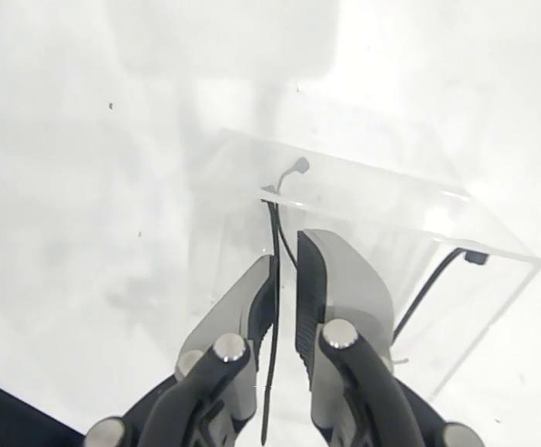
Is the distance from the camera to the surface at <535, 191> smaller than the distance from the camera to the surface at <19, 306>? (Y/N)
Y
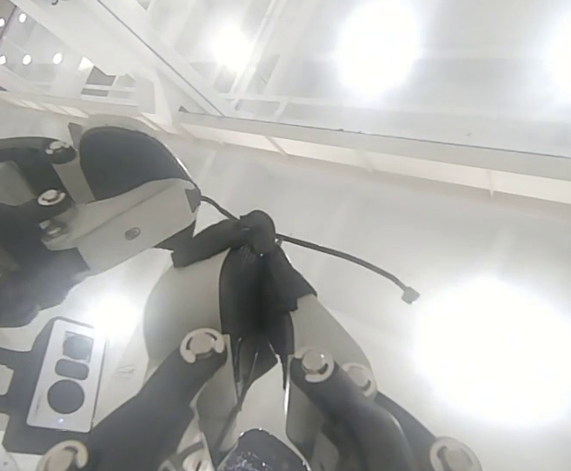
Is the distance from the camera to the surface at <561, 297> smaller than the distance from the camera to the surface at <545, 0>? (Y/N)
Y
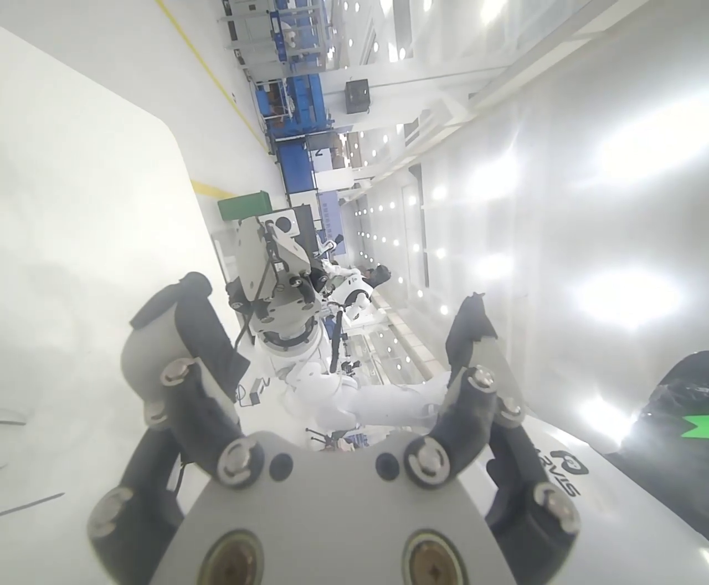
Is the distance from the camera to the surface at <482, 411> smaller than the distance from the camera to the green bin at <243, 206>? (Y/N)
Y
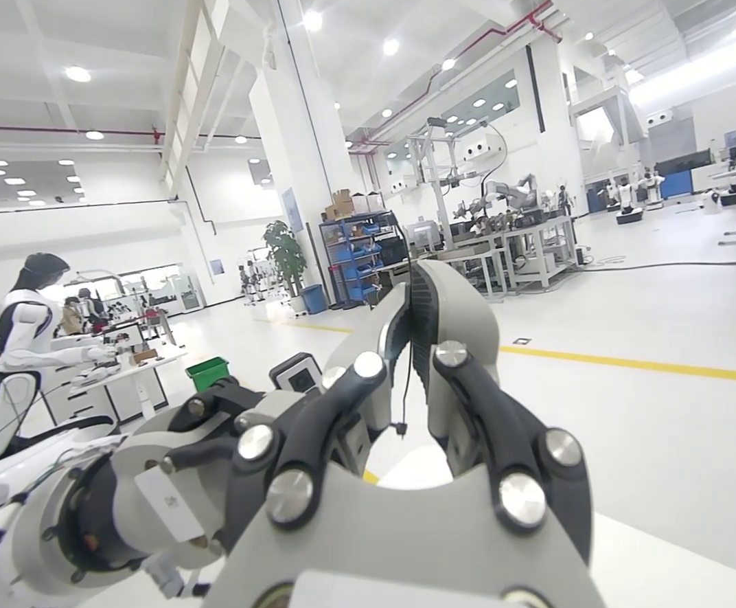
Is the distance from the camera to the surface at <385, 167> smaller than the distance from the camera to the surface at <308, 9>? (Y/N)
N
